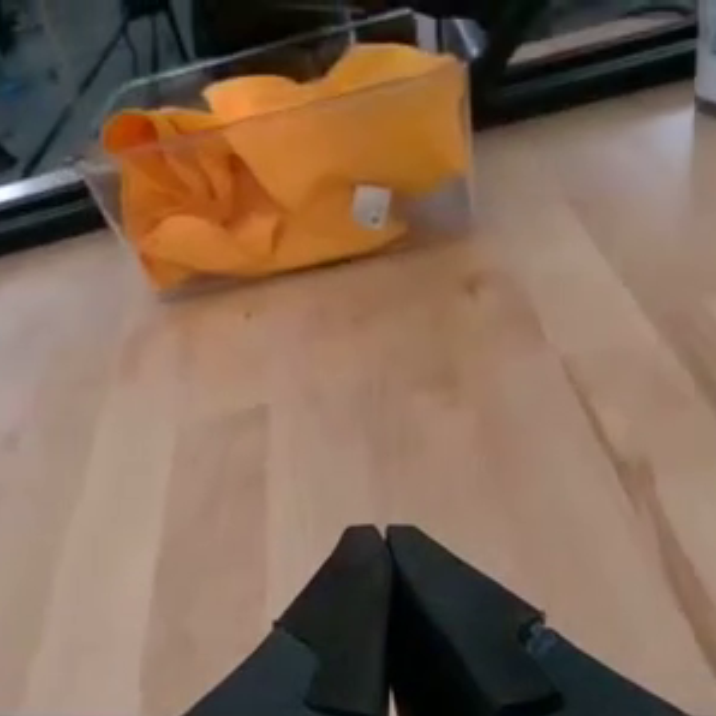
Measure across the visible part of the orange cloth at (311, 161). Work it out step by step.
Physical span ~ 20.8 cm
Edges: (122, 212), (466, 121)
Apparent span = sqrt((466 - 122)**2 + (212 - 121)**2) = 356 px
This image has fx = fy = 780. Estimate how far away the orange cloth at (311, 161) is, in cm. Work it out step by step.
Distance = focal length * physical span / apparent span = 780 * 20.8 / 356 = 45.6 cm
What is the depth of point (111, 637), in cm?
30.6
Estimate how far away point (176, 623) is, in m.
0.304
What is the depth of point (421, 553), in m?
0.095
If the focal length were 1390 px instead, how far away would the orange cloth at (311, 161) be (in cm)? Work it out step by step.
Distance = focal length * physical span / apparent span = 1390 * 20.8 / 356 = 81.2 cm
